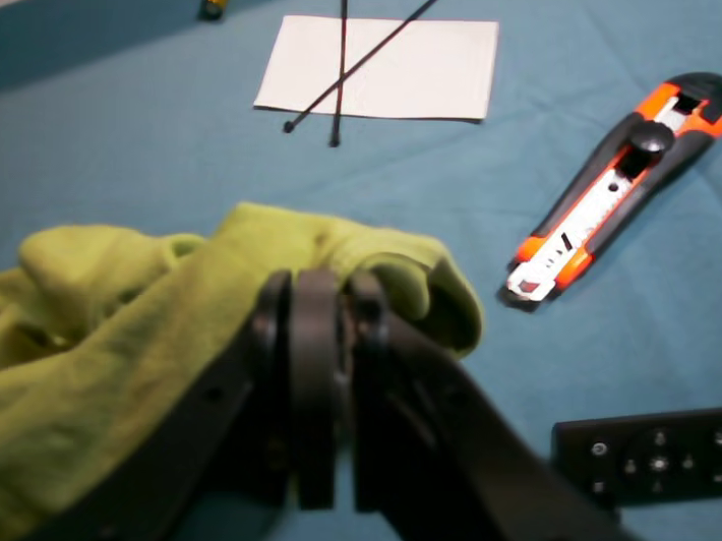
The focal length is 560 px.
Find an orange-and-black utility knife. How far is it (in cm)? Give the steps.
Position in the image: (656, 141)
Edges: (588, 159), (638, 210)
Apparent size = √((638 - 588)² + (210 - 159)²) = 71 px
Real size ≈ 3.7 cm
Distance from the camera = focal length × real size / apparent size = 560 × 3.7 / 71 = 29.2 cm
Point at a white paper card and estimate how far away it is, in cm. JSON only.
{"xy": [426, 78], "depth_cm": 33.8}
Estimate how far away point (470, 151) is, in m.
0.314
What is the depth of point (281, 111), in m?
0.340
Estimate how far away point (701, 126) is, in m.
0.284
